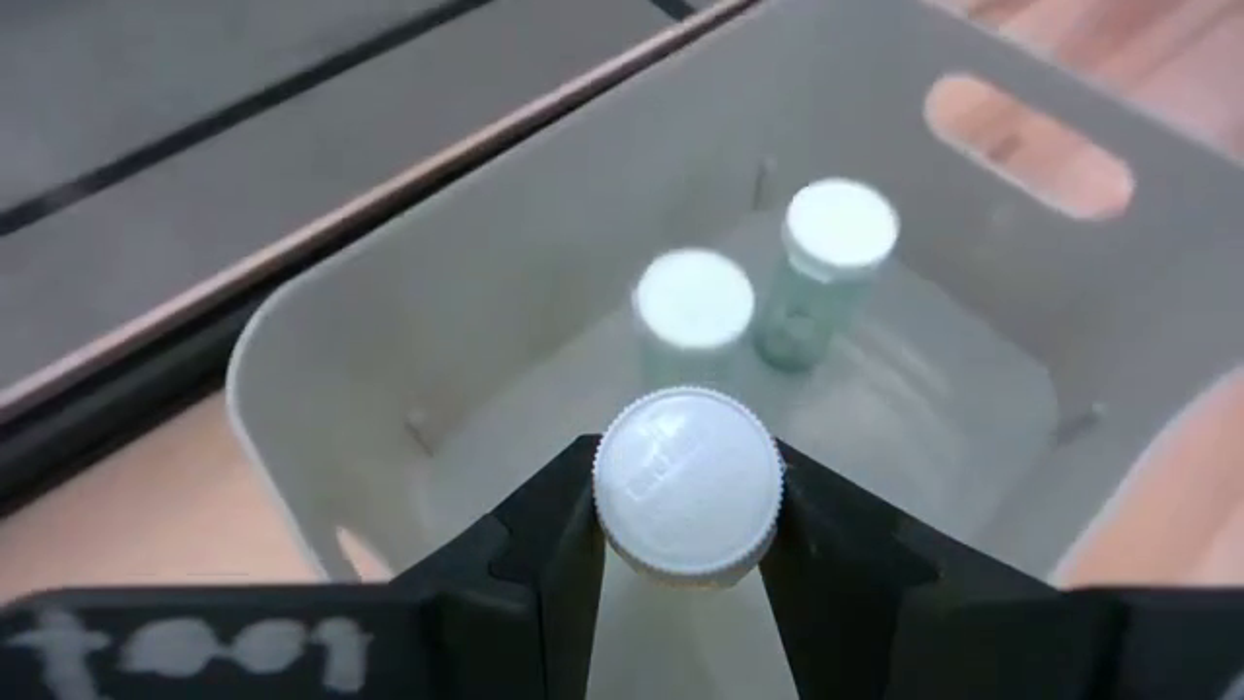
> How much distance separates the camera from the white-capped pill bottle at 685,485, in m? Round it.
I'd say 0.09 meters.
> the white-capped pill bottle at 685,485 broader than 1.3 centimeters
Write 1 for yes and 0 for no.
1
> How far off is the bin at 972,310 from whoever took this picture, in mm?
Depth: 208 millimeters.
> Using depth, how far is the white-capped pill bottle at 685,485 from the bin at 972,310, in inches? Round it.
6 inches or so.
